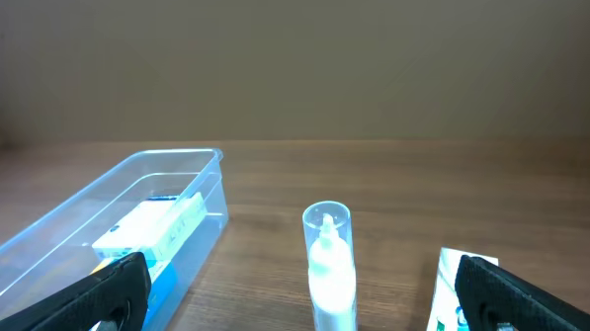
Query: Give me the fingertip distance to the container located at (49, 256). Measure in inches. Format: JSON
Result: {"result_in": 13.2}
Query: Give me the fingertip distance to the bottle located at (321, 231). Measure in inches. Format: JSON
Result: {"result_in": 3.9}
